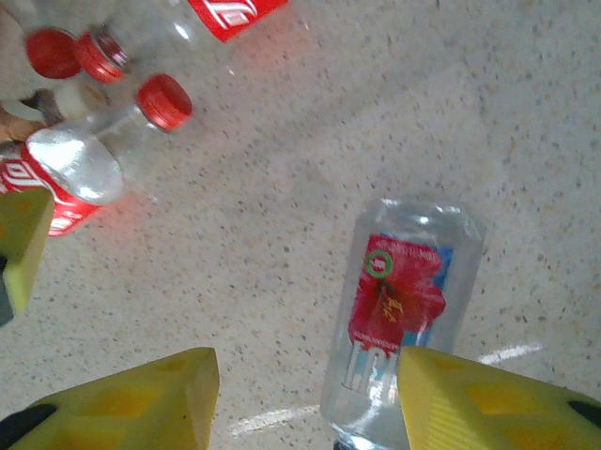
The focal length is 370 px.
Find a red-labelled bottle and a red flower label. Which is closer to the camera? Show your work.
Red-labelled bottle: at (88, 159), depth ≈ 22.0 cm
Red flower label: at (399, 300), depth ≈ 16.5 cm
Comparison: 16.5 < 22.0
Closer to the camera: red flower label
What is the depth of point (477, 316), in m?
0.207
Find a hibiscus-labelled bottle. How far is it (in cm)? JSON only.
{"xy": [416, 252], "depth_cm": 16.3}
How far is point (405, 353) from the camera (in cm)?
8.7
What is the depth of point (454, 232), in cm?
16.3
